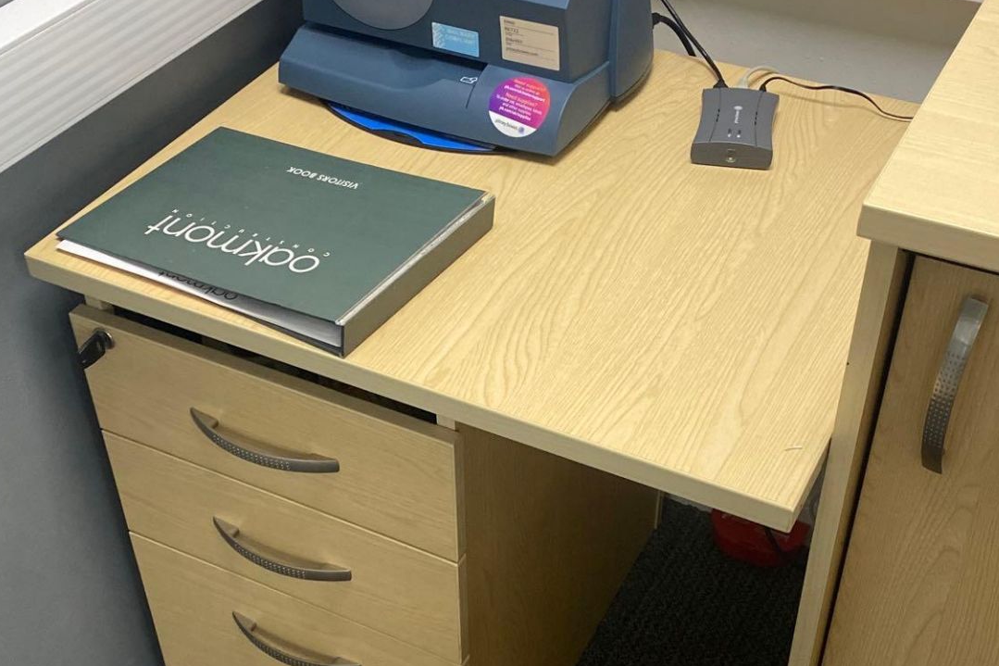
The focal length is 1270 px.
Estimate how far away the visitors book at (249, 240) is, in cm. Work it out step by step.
Opposite edges: (59, 248), (493, 200)
Real size ≈ 39.9 cm
Size in pixels = √((493 - 59)² + (248 - 200)²) = 437 px
Depth = focal length · real size / size in pixels = 1270 · 39.9 / 437 = 116.0 cm
